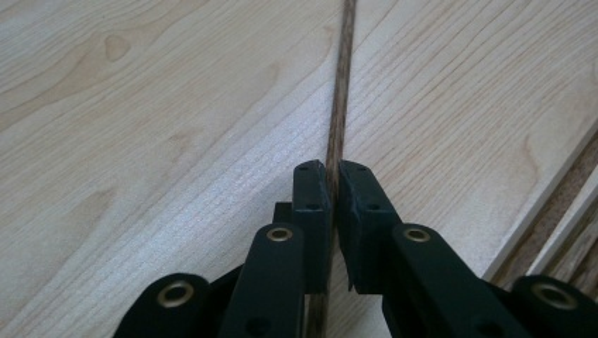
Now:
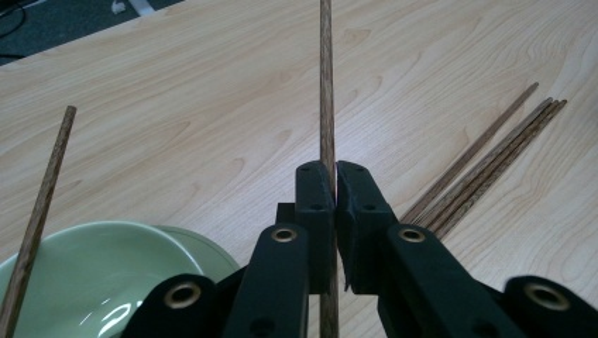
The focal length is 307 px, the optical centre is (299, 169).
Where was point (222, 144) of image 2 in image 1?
out of view
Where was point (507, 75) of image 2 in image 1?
out of view
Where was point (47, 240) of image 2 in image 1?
out of view
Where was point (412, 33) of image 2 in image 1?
out of view
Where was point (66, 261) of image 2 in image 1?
out of view
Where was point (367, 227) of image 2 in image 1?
on the gripper
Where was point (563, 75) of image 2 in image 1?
out of view
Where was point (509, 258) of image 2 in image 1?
out of view
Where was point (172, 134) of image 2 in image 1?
out of view
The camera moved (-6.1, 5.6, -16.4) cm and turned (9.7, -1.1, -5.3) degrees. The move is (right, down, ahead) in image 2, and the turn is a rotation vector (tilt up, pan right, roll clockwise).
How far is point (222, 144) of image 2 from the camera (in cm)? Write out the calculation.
In image 1: out of view, so can't triangulate
Depth by eye ≈ 26.7 cm
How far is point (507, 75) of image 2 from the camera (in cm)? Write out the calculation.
In image 1: out of view, so can't triangulate
Depth by eye ≈ 32.3 cm
